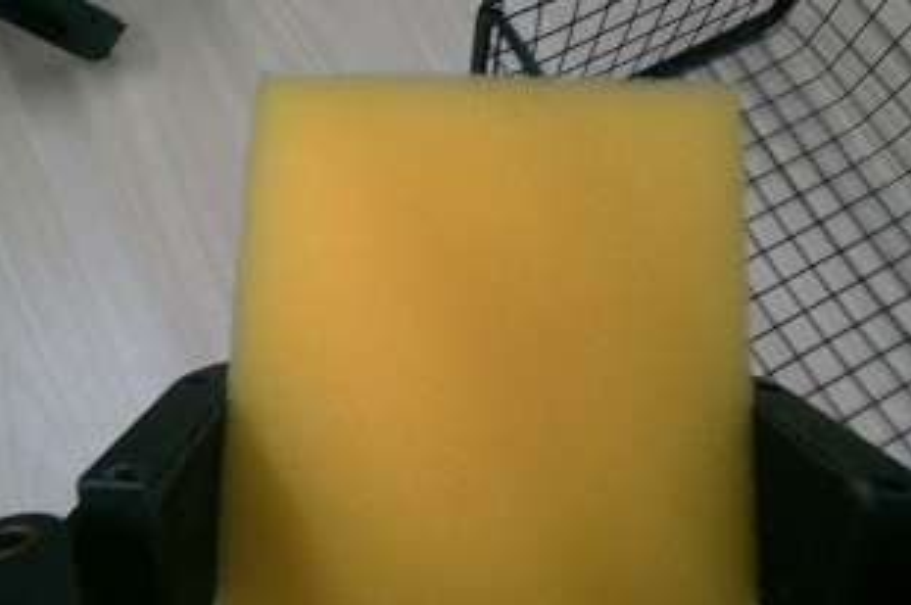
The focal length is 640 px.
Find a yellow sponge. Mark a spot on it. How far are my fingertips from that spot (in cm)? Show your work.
Where the fingertips would meet: at (457, 401), depth ~ 11.2 cm
Yellow sponge: at (492, 383), depth ~ 8.1 cm
Ahead = object depth - fingertip depth = 8.1 - 11.2 = -3.1 cm
Right of the fingertips ~ 0.2 cm
Down from the fingertips ~ -0.5 cm
Total distance = sqrt(ahead**2 + right**2 + down**2) = sqrt((-3.1)**2 + 0.2**2 + (-0.5)**2) = 3.1 cm
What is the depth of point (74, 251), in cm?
23.8
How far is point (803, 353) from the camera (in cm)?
22.4
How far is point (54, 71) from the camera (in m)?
0.26
